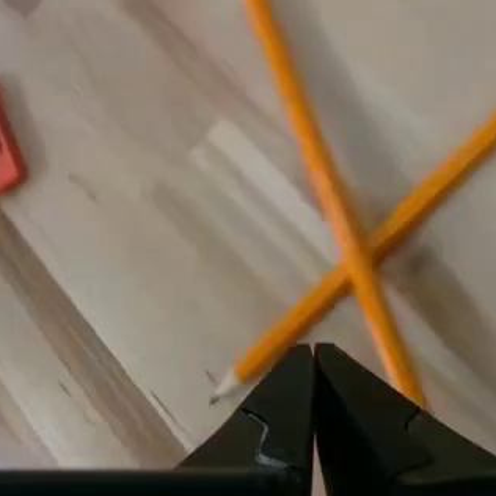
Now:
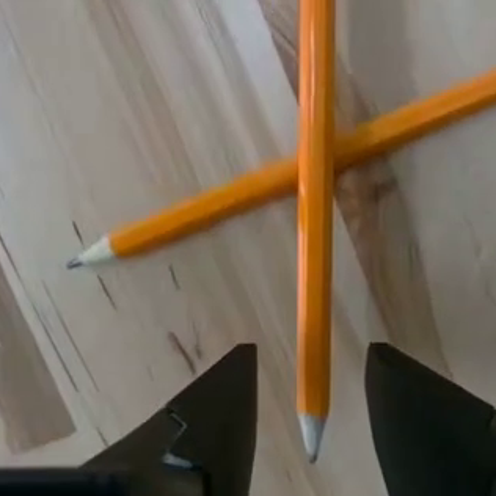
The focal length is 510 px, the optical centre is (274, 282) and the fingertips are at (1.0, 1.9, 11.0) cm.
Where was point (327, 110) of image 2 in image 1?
[350, 223]
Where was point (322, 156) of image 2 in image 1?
[360, 255]
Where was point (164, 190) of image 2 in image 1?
[259, 321]
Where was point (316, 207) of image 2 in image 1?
[369, 293]
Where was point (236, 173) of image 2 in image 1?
[304, 290]
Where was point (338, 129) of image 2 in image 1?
[366, 231]
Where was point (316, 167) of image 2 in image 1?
[358, 264]
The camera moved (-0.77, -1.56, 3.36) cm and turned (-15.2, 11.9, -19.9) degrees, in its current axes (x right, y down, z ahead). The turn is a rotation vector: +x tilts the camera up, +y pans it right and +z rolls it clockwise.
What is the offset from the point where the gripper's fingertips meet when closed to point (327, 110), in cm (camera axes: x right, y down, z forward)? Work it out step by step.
Same point in image 1: (350, 223)
Lens distortion: small
Without the rotation = (350, 223) rotated by (15.2, -11.9, 19.9) degrees = (287, 95)
Shift in x = 287 - 327 = -40 px
Pixels from centre = 287 - 274 = 13 px
Depth = (focal length * move right - pixels from centre * move ahead) / shift = (510 * (-0.77) - 13 * 3.36) / (-40) = (-392.7 - 43.68) / (-40) = -436.38 / (-40) = 10.9 cm
Right of the camera = (x - centre x) * depth / focal length = (327 - 274) * 10.9 / 510 = 1.1 cm
Down from the camera = (y - centre y) * depth / focal length = (110 - 282) * 10.9 / 510 = -3.7 cm
From the fingertips = (right, down, depth) - fingertips = (1.1, -3.7, 10.9) - (1.0, 1.9, 11.0) = (0.1, -5.6, -0.1) cm
Between the fingers? no
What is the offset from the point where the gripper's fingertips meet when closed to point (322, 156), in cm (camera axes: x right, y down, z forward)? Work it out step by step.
Same point in image 1: (360, 255)
Lens distortion: small
Without the rotation = (360, 255) rotated by (15.2, -11.9, 19.9) degrees = (284, 132)
Shift in x = 284 - 322 = -38 px
Pixels from centre = 284 - 274 = 10 px
Depth = (focal length * move right - pixels from centre * move ahead) / shift = (510 * (-0.77) - 10 * 3.36) / (-38) = (-392.7 - 33.6) / (-38) = -426.3 / (-38) = 11.2 cm
Right of the camera = (x - centre x) * depth / focal length = (322 - 274) * 11.2 / 510 = 1.1 cm
Down from the camera = (y - centre y) * depth / focal length = (156 - 282) * 11.2 / 510 = -2.8 cm
From the fingertips = (right, down, depth) - fingertips = (1.1, -2.8, 11.2) - (1.0, 1.9, 11.0) = (0.1, -4.7, 0.2) cm
Between the fingers? no
